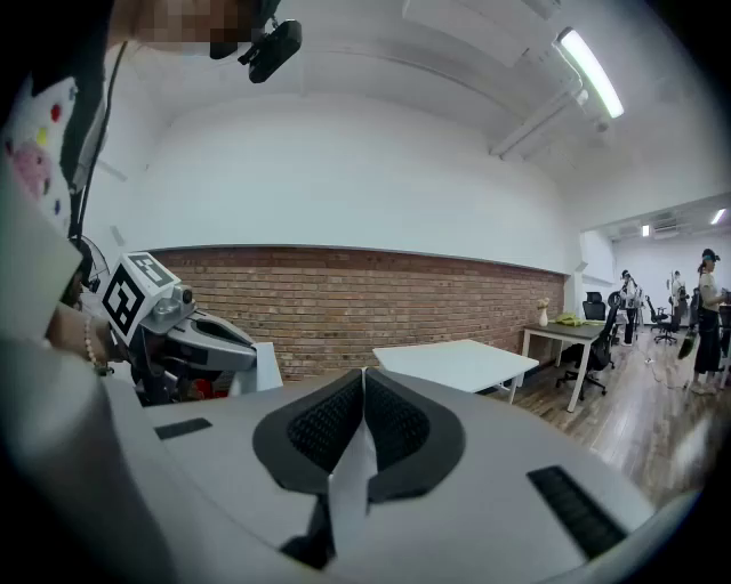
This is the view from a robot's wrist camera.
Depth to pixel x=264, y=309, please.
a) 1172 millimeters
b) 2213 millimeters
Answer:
a
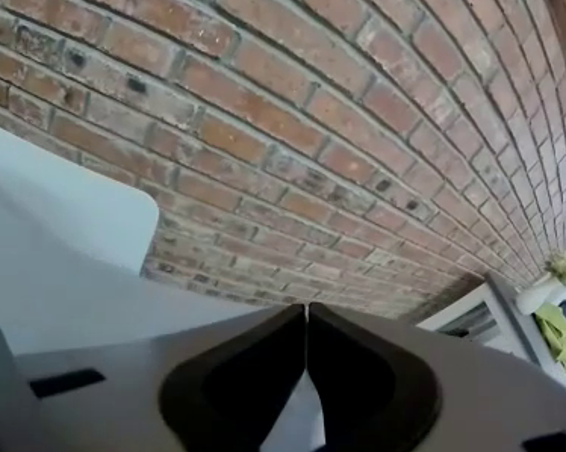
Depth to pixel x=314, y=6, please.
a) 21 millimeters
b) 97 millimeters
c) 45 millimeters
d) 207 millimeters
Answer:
d
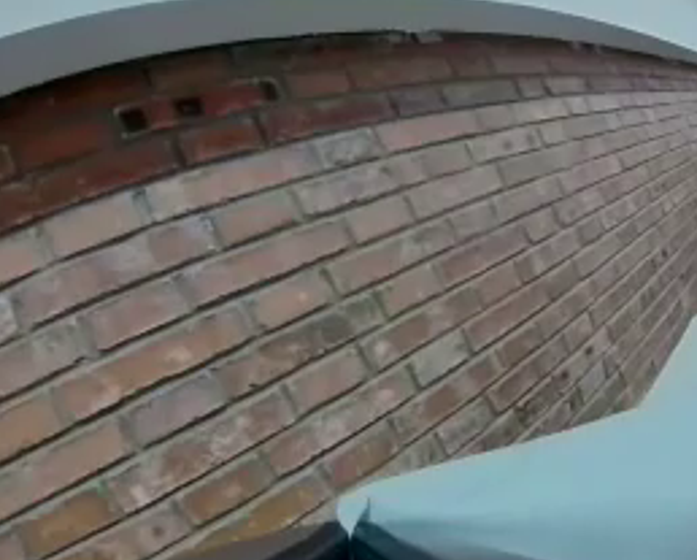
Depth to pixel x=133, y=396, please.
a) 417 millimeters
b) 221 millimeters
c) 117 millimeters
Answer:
a
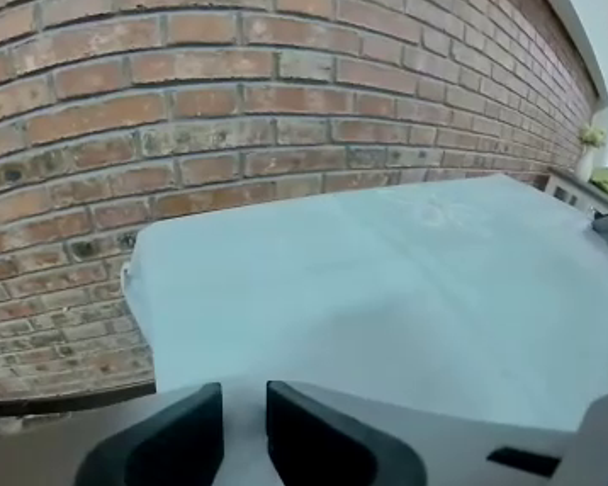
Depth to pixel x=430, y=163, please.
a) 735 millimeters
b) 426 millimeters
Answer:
a
